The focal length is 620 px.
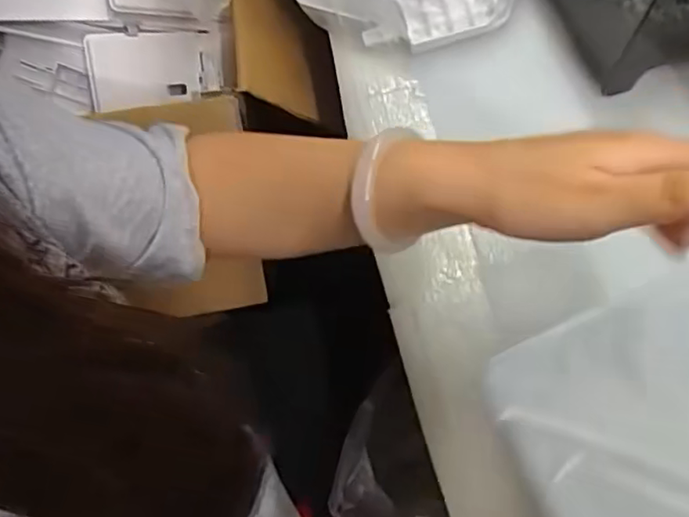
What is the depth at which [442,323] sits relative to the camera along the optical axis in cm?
43.7

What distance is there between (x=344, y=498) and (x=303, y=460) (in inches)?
3.48

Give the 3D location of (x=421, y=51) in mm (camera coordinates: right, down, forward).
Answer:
(64, -172, 511)

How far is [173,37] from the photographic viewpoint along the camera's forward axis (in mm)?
615

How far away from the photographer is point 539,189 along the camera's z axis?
0.267 meters

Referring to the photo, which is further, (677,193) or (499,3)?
(499,3)

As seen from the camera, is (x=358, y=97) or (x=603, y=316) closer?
(x=603, y=316)

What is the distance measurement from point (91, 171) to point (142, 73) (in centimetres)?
34.8

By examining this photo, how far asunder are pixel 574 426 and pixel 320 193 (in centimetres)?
20.0

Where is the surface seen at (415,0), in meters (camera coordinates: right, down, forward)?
(0.057, -0.207, 0.494)

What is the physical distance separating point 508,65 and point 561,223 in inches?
11.71

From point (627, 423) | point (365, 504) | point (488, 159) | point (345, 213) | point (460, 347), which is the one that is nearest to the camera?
point (627, 423)

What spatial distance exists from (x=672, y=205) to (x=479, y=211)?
7.9 cm

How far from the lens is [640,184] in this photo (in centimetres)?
25.3

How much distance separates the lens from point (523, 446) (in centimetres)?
18.2

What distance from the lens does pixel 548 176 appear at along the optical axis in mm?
265

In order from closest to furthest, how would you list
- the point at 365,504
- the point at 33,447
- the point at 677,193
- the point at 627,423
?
the point at 627,423
the point at 33,447
the point at 677,193
the point at 365,504

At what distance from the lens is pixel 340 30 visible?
0.516 m

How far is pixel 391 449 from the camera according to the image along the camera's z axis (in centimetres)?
68.6

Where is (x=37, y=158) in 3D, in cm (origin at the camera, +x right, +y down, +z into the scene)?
(-13.4, -4.4, 26.9)

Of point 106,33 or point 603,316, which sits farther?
point 106,33

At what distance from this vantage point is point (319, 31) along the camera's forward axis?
54.6 cm

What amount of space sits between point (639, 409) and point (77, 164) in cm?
25.6
